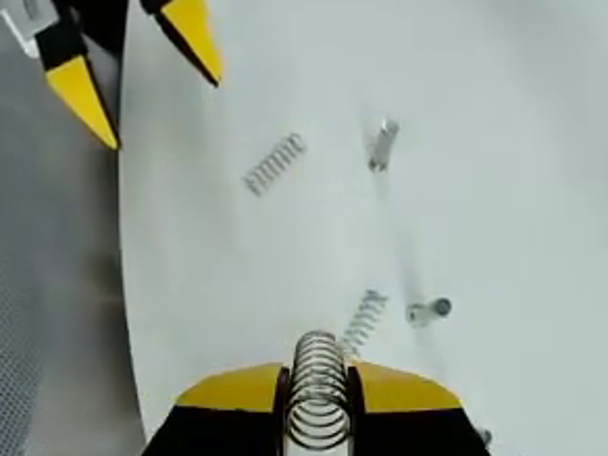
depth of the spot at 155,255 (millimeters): 313
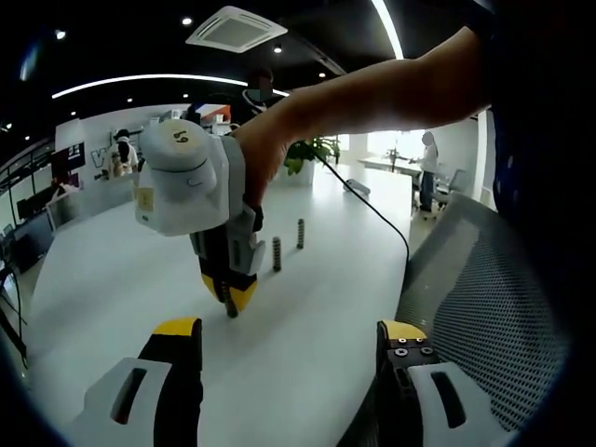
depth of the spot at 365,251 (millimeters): 384
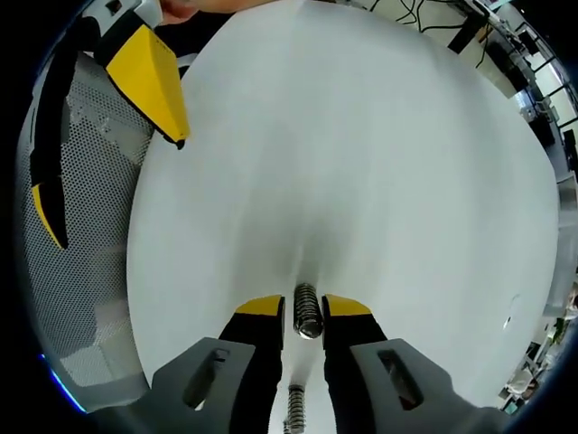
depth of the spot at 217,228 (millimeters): 142
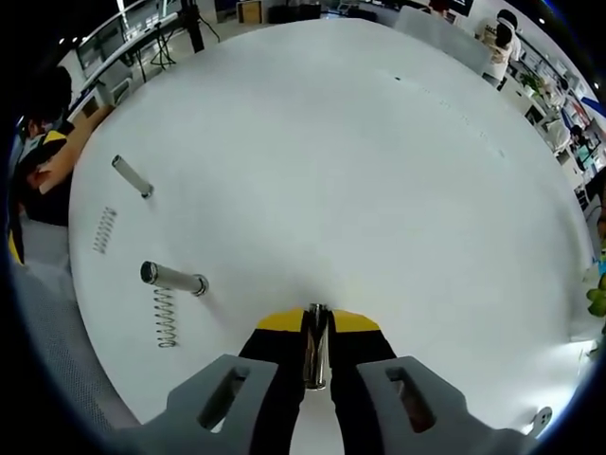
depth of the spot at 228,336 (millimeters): 114
